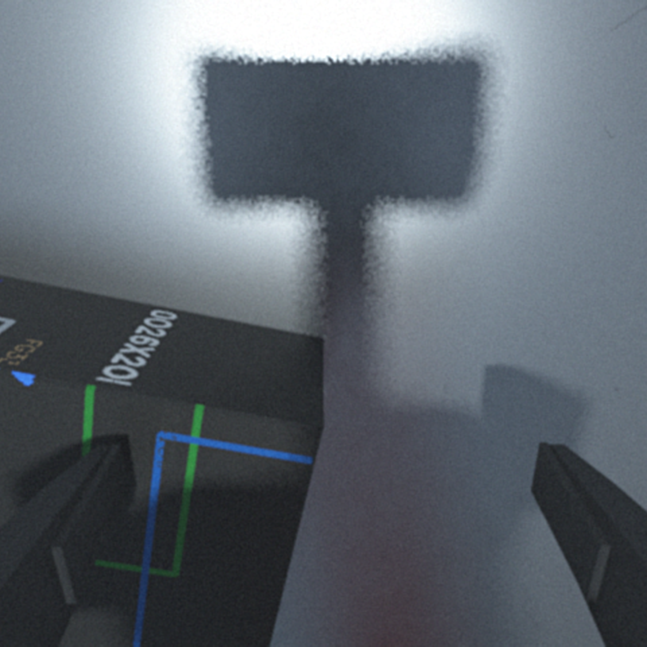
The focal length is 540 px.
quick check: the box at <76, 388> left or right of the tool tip Confirmed: left.
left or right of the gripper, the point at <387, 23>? Right!
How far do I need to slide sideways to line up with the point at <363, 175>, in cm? I'd say 0.9 cm right.
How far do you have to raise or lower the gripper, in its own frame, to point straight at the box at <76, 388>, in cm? 1.5 cm up in the tool frame.
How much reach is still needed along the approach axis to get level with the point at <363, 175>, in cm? Around 5.3 cm forward.
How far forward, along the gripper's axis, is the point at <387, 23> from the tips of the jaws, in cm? 5.4 cm more.
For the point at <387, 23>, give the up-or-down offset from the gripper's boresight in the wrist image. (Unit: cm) Shift 8.4 cm up to line up.
